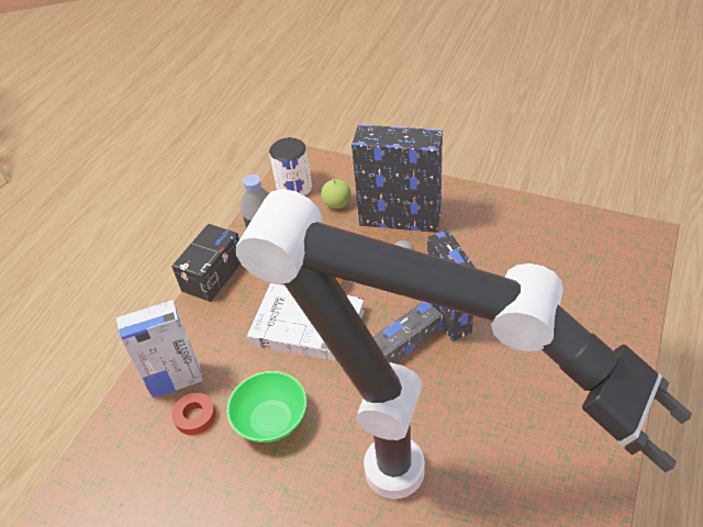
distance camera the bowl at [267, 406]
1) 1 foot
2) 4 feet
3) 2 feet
2

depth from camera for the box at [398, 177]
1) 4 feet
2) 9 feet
1

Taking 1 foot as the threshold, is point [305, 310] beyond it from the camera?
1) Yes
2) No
1

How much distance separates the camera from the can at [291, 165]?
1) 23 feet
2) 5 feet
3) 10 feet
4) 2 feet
2

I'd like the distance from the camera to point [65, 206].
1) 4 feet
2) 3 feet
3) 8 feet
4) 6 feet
3

